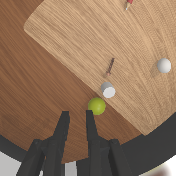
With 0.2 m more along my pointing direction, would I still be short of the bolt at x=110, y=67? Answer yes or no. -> no
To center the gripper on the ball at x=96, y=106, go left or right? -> I'd say right.
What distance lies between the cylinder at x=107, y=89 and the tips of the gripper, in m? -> 0.12 m away.
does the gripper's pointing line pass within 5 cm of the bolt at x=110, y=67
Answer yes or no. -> no
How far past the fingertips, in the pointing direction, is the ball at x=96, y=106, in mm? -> Approximately 95 mm.
